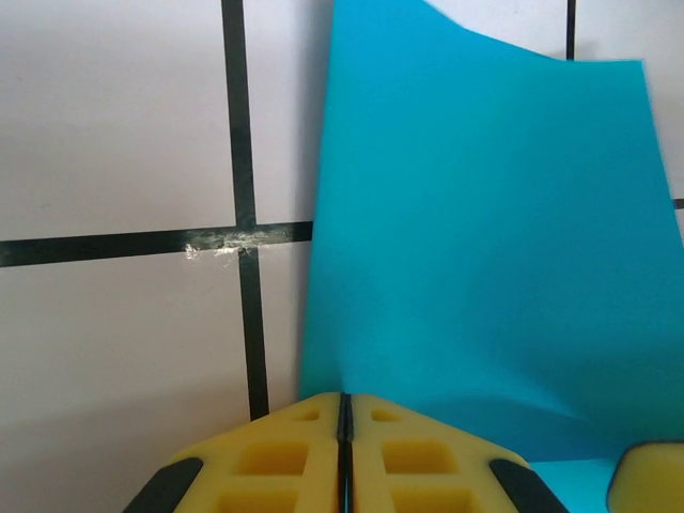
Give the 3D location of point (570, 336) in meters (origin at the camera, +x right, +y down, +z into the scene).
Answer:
(0.064, 0.021, 0.116)

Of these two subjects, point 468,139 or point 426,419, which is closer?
point 426,419

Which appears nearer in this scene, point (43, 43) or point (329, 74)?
point (43, 43)

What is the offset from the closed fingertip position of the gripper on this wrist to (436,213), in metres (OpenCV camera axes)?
(0.021, -0.045, 0.006)

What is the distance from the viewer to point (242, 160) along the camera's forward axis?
0.261 feet

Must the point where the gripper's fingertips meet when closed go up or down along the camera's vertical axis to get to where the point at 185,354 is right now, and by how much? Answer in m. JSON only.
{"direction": "up", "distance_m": 0.017}

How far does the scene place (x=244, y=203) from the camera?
0.08m

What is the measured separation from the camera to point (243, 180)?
8.0 centimetres

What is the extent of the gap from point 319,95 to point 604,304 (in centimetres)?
9.8

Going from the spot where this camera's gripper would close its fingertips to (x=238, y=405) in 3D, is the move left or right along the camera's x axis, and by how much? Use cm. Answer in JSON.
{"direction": "left", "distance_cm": 2.2}

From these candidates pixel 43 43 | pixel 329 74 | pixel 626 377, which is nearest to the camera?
pixel 43 43

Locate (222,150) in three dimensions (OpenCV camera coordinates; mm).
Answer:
(-22, -20, 78)

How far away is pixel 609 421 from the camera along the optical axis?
0.11 meters

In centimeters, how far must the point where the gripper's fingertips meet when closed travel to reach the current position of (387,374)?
1.3

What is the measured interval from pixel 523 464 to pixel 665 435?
7.1 centimetres

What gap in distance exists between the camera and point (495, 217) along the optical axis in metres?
0.11

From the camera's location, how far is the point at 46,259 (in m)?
0.07

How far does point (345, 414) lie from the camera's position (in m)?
0.08

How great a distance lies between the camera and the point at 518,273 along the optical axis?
11.3 centimetres

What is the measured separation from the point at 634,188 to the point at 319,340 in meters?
0.11

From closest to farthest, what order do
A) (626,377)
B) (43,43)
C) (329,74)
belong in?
(43,43) → (329,74) → (626,377)

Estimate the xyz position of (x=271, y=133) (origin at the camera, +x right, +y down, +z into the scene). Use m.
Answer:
(-0.013, -0.024, 0.082)

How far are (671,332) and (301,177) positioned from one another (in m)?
0.11

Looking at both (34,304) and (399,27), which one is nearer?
(34,304)

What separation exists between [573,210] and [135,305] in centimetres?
11.4

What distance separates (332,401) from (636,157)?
0.12 meters

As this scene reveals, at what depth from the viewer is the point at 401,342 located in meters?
0.10
